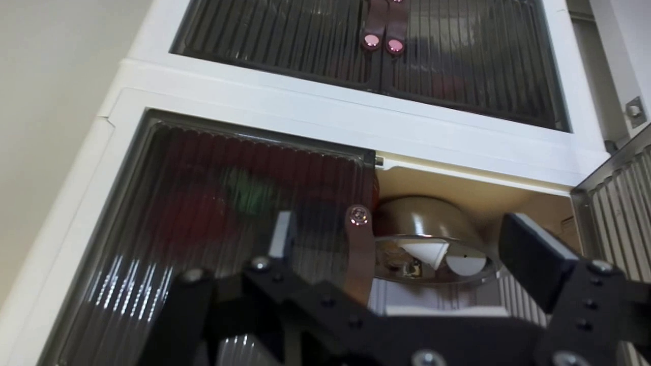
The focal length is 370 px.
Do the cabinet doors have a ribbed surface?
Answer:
Yes, the door panels are ribbed.
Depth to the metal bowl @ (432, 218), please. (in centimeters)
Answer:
41.5 cm
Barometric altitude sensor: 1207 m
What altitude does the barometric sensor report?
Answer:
1207 m
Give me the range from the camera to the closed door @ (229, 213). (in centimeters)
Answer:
29.0 cm
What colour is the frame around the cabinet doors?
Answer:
The frame is white.
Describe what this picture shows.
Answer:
A black gripper is in front of a pale cabinet with dark, ribbed, see-through doors, one of which is open to show a shiny round metal vessel inside.
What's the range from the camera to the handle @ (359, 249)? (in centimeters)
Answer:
27.4 cm
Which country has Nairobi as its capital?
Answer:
Kenya
